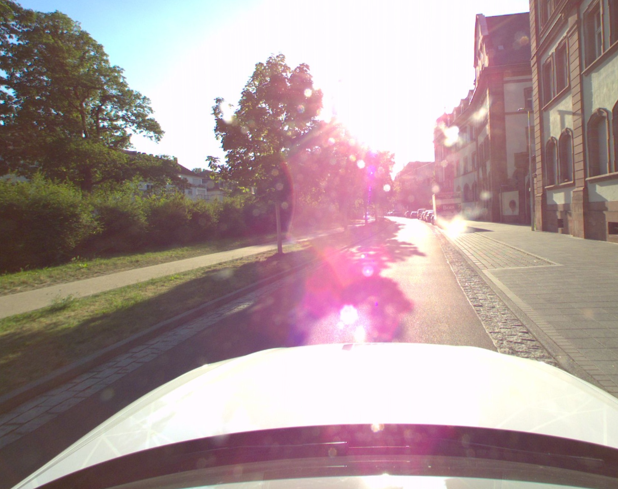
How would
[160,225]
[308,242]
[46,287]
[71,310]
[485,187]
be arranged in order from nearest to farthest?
[71,310] < [46,287] < [160,225] < [308,242] < [485,187]

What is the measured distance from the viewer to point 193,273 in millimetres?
9758

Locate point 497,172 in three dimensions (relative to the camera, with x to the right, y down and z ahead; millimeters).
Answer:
(18828, -6921, 32508)

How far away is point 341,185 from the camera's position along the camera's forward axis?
2140 centimetres

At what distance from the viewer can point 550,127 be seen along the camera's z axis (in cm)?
1668

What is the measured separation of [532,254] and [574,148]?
25.2 ft

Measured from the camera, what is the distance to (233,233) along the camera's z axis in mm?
21853

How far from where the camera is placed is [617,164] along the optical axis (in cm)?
1055

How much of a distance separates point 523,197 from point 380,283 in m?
26.4

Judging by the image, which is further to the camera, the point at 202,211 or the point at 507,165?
the point at 507,165

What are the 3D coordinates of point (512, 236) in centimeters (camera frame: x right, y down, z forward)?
(981, -30, 1586)

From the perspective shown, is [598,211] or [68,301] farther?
[598,211]

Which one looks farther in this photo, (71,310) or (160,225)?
(160,225)

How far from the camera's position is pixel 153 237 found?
674 inches

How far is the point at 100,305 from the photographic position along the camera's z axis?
699cm

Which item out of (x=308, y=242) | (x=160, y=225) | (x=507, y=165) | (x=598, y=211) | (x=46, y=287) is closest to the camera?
(x=46, y=287)

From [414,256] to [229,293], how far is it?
656 cm

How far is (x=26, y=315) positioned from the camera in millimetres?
6441

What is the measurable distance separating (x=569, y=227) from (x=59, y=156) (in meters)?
46.0

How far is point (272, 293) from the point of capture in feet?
24.4

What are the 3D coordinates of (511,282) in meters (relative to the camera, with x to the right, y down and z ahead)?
(4.03, 0.77, 6.62)

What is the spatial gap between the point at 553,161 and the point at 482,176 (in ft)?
81.2

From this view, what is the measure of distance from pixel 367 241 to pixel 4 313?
1600cm
